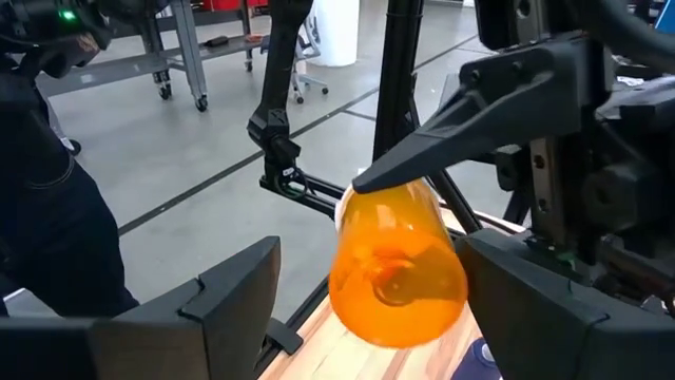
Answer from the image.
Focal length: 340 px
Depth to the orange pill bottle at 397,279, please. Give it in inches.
That's 3.7 in.
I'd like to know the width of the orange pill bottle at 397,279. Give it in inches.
Close to 1.4 in.
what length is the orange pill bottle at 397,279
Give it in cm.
About 5.0 cm, I think.
